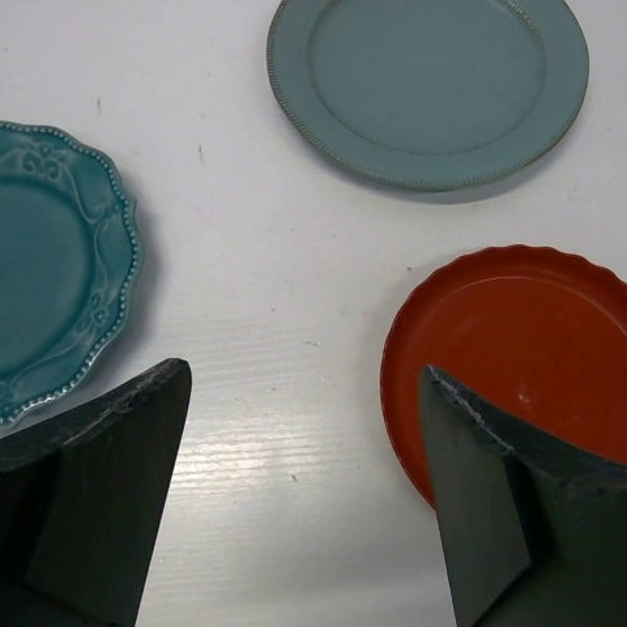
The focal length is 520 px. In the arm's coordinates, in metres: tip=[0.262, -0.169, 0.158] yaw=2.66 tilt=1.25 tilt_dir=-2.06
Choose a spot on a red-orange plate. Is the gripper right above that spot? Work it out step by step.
Red-orange plate: pixel (557, 353)
Going straight down, the gripper lands at: (302, 440)
Gap right in the picture ≈ 0.146 m
Gap up in the picture ≈ 0.050 m
Picture right, in the arm's axes = (cos(yaw), sin(yaw)) = (cos(2.66), sin(2.66)) = (-0.886, 0.463)
Picture up, in the arm's axes = (-sin(yaw), cos(yaw)) = (-0.463, -0.886)
Move = gap right × picture right + gap up × picture up = 0.146 × (-0.886, 0.463) + 0.050 × (-0.463, -0.886) = (-0.153, 0.023) m
New position = tip + move = (0.262, -0.169) + (-0.153, 0.023) = (0.109, -0.146) m
Distance to move = √((-0.153)² + 0.023²) = 0.155 m
Lined up (within 0.02 m)? 0.155 ≥ 0.02, so no
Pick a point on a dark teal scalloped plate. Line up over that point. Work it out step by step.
Dark teal scalloped plate: pixel (0, 276)
Going straight down, the gripper lands at: (302, 440)
Gap right in the picture ≈ -0.186 m
Gap up in the picture ≈ 0.096 m
Picture right, in the arm's axes = (cos(yaw), sin(yaw)) = (cos(2.66), sin(2.66)) = (-0.886, 0.463)
Picture up, in the arm's axes = (-sin(yaw), cos(yaw)) = (-0.463, -0.886)
Move = gap right × picture right + gap up × picture up = -0.186 × (-0.886, 0.463) + 0.096 × (-0.463, -0.886) = (0.120, -0.171) m
New position = tip + move = (0.262, -0.169) + (0.120, -0.171) = (0.382, -0.340) m
Distance to move = √(0.120² + (-0.171)²) = 0.209 m
Lined up already (within 0.02 m)? 0.209 ≥ 0.02, so no
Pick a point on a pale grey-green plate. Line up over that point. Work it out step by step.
Pale grey-green plate: pixel (426, 85)
Going straight down, the gripper lands at: (302, 440)
Gap right in the picture ≈ 0.081 m
Gap up in the picture ≈ 0.239 m
Picture right, in the arm's axes = (cos(yaw), sin(yaw)) = (cos(2.66), sin(2.66)) = (-0.886, 0.463)
Picture up, in the arm's axes = (-sin(yaw), cos(yaw)) = (-0.463, -0.886)
Move = gap right × picture right + gap up × picture up = 0.081 × (-0.886, 0.463) + 0.239 × (-0.463, -0.886) = (-0.182, -0.174) m
New position = tip + move = (0.262, -0.169) + (-0.182, -0.174) = (0.080, -0.343) m
Distance to move = √((-0.182)² + (-0.174)²) = 0.252 m
Lined up already (within 0.02 m)? 0.252 ≥ 0.02, so no
